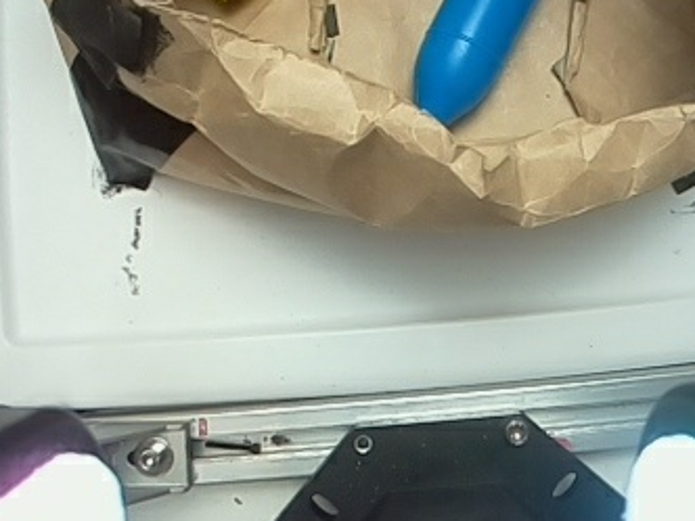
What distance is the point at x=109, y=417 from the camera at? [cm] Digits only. 31.6
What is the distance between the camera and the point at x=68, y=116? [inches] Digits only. 12.3
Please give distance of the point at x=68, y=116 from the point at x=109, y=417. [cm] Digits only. 13.9
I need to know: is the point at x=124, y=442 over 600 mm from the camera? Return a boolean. False
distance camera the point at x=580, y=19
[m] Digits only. 0.284
